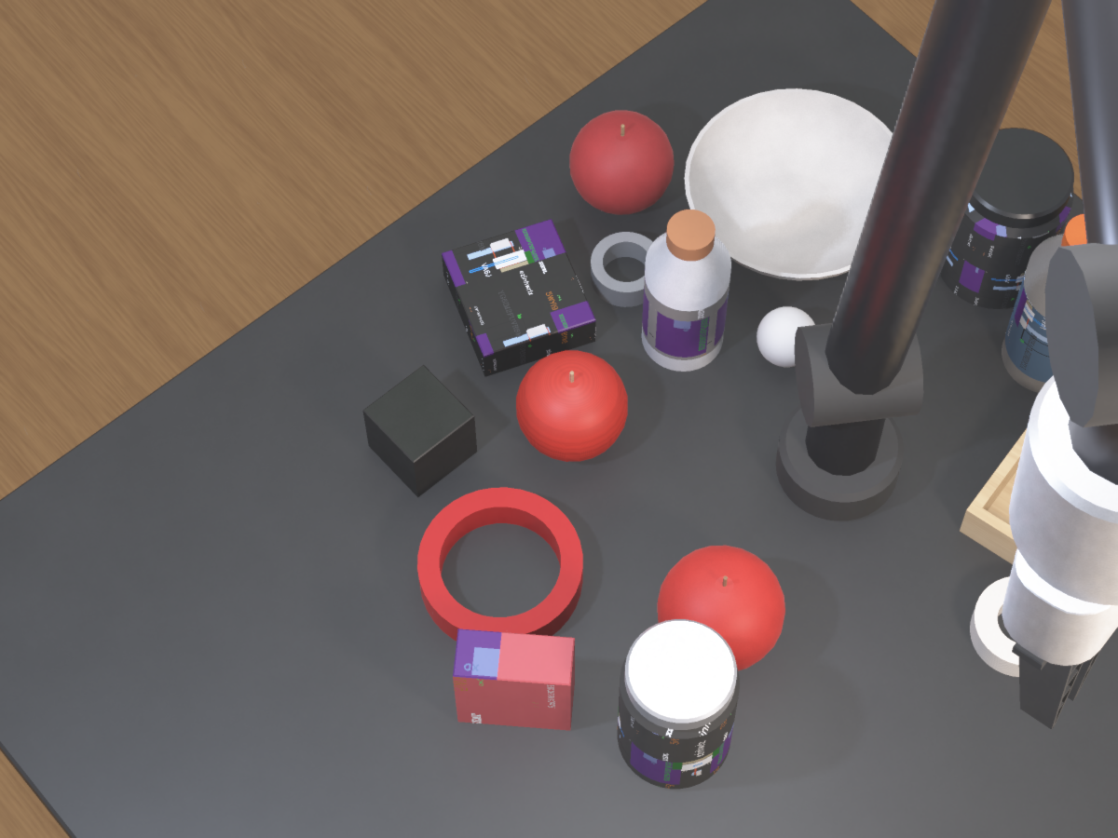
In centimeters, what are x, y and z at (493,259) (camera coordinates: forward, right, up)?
(156.0, -4.4, 10.6)

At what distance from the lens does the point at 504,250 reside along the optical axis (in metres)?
1.563

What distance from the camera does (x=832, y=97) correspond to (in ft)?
5.272

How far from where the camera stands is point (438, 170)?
2.442m

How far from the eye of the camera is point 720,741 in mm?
1367

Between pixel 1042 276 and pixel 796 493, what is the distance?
204 mm

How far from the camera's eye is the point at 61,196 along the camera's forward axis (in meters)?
2.429

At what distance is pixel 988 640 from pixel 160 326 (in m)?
1.153

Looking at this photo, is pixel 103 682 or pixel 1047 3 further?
pixel 103 682

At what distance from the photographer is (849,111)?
160.7cm

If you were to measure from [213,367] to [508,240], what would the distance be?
213mm

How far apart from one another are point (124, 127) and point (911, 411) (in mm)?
1301

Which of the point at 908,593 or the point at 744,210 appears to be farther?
the point at 744,210

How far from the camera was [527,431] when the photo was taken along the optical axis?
1.488 metres

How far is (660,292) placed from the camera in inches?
58.19

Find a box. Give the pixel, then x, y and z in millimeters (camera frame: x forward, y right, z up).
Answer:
(514, 679), at (1369, -26, -152)

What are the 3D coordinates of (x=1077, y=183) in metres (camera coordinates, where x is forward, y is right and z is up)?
(2.431, 0.537, 0.244)
